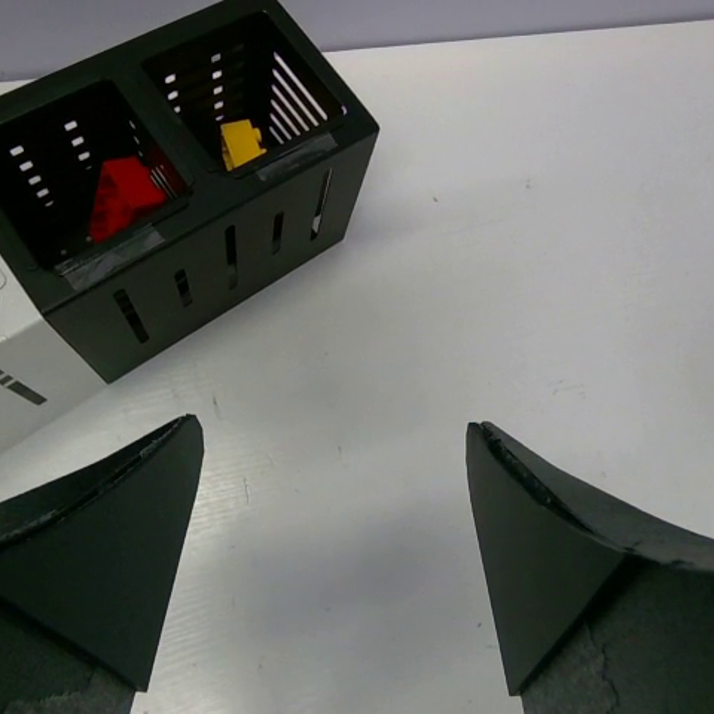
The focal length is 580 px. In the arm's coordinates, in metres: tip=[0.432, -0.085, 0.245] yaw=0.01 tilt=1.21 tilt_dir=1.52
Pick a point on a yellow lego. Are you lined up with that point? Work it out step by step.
Yellow lego: pixel (240, 134)
Spot straight below the gripper: (286, 504)
Gap right in the picture ≈ -0.045 m
Gap up in the picture ≈ 0.222 m
Picture right, in the arm's axes = (cos(yaw), sin(yaw)) = (cos(0.01), sin(0.01)) = (1.000, 0.010)
Picture up, in the arm's axes = (-sin(yaw), cos(yaw)) = (-0.010, 1.000)
Move = gap right * picture right + gap up * picture up = -0.045 * (1.000, 0.010) + 0.222 * (-0.010, 1.000) = (-0.047, 0.222) m
Goal = tip + move = (0.432, -0.085) + (-0.047, 0.222) = (0.385, 0.137) m
Length of the move = sqrt((-0.047)^2 + 0.222^2) = 0.227 m
Lined up (within 0.02 m)? 0.227 >= 0.02, so no
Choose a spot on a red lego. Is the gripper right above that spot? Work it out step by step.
Red lego: pixel (127, 194)
Spot straight below the gripper: (286, 504)
Gap right in the picture ≈ -0.098 m
Gap up in the picture ≈ 0.152 m
Picture right, in the arm's axes = (cos(yaw), sin(yaw)) = (cos(0.01), sin(0.01)) = (1.000, 0.010)
Picture up, in the arm's axes = (-sin(yaw), cos(yaw)) = (-0.010, 1.000)
Move = gap right * picture right + gap up * picture up = -0.098 * (1.000, 0.010) + 0.152 * (-0.010, 1.000) = (-0.100, 0.151) m
Goal = tip + move = (0.432, -0.085) + (-0.100, 0.151) = (0.332, 0.066) m
Length of the move = sqrt((-0.100)^2 + 0.151^2) = 0.181 m
Lined up (within 0.02 m)? 0.181 >= 0.02, so no
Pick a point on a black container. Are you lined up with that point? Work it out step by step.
Black container: pixel (21, 155)
Spot straight below the gripper: (286, 504)
Gap right in the picture ≈ -0.146 m
Gap up in the picture ≈ 0.156 m
Picture right, in the arm's axes = (cos(yaw), sin(yaw)) = (cos(0.01), sin(0.01)) = (1.000, 0.010)
Picture up, in the arm's axes = (-sin(yaw), cos(yaw)) = (-0.010, 1.000)
Move = gap right * picture right + gap up * picture up = -0.146 * (1.000, 0.010) + 0.156 * (-0.010, 1.000) = (-0.148, 0.155) m
Goal = tip + move = (0.432, -0.085) + (-0.148, 0.155) = (0.284, 0.070) m
Length of the move = sqrt((-0.148)^2 + 0.155^2) = 0.214 m
Lined up (within 0.02 m)? 0.214 >= 0.02, so no
